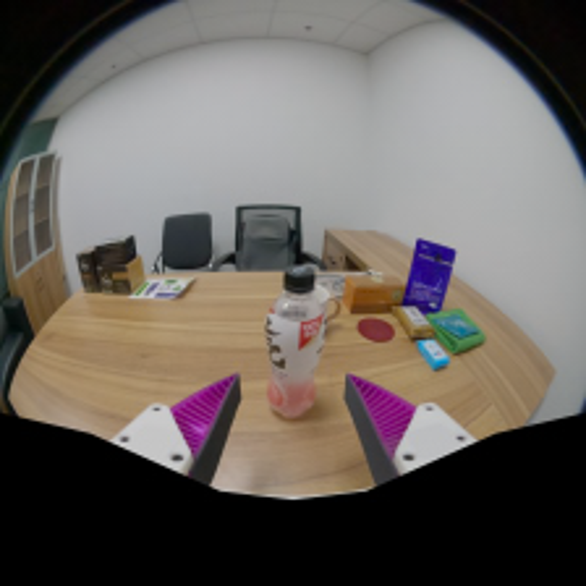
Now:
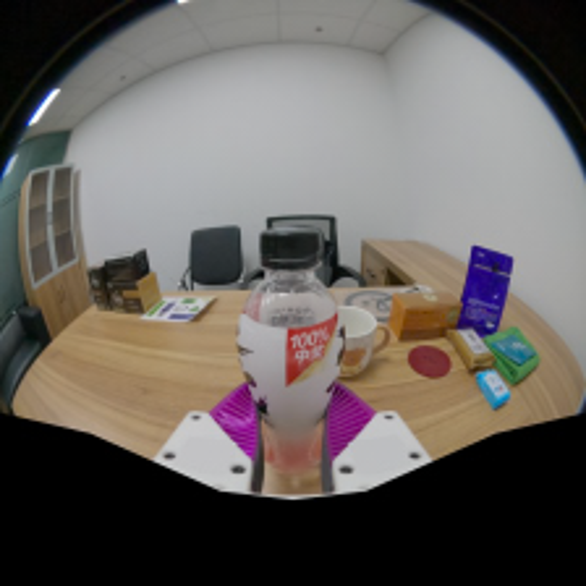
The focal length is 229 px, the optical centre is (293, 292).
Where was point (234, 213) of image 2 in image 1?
[204, 200]
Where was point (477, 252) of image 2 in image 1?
[421, 244]
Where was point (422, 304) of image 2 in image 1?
[369, 284]
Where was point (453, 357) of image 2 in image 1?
[397, 327]
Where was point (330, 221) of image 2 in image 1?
[296, 210]
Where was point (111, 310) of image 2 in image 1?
[99, 291]
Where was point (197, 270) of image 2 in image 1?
[168, 255]
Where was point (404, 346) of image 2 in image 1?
[354, 317]
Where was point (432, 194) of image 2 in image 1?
[395, 190]
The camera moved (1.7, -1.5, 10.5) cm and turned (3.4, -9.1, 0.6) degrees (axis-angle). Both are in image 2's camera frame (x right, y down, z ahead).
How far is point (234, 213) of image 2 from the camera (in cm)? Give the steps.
Match in image 1: (204, 200)
Lens distortion: too large to triangulate
Depth by eye ≈ 158.8 cm
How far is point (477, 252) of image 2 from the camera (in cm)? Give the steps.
Match in image 1: (421, 244)
Lens distortion: too large to triangulate
Depth by eye ≈ 37.1 cm
